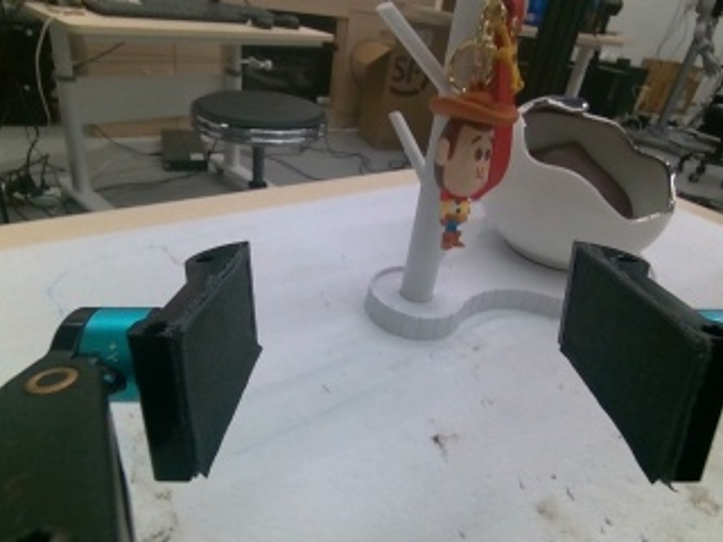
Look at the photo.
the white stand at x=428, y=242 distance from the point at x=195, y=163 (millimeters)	1908
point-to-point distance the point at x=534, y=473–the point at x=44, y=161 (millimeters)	1864
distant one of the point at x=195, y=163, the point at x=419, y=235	point at x=195, y=163
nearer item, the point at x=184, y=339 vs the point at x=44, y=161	point at x=184, y=339
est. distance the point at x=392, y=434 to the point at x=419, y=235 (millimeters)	111
